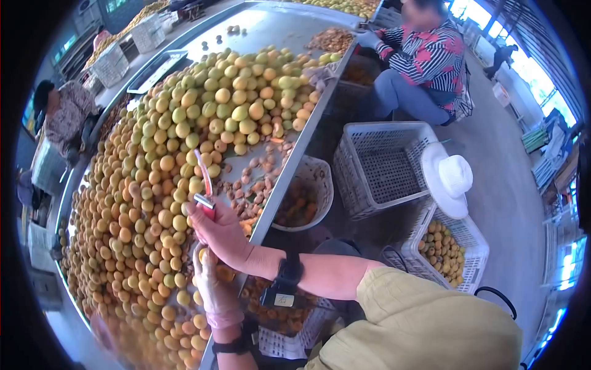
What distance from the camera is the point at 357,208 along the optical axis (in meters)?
0.77

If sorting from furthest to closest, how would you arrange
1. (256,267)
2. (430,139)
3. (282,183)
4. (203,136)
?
(430,139), (203,136), (282,183), (256,267)

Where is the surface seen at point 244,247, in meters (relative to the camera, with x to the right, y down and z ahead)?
(-0.086, 0.089, 0.257)

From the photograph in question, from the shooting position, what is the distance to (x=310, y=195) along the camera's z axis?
81.1cm

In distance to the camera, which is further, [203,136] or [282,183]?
[203,136]

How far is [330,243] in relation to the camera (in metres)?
0.41

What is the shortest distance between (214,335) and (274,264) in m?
0.19

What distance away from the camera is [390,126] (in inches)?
31.49

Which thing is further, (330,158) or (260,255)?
(330,158)

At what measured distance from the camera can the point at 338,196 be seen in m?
0.93

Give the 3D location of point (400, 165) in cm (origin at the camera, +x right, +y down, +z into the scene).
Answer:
(57.7, -13.0, 102.4)

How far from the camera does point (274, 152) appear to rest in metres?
0.50

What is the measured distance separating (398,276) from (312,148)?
3.015ft

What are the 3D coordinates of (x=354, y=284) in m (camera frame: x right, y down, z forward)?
(0.080, 0.156, 0.266)

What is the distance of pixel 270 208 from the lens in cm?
40.0

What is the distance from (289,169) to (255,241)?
0.577 ft

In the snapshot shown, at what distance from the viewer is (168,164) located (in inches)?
16.07

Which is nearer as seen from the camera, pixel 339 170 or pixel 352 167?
pixel 352 167

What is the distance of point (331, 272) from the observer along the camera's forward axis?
271 millimetres

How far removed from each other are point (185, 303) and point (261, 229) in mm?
280

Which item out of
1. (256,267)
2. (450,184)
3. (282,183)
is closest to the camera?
(256,267)

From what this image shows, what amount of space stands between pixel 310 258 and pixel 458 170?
0.77m

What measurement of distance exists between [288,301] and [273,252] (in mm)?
83
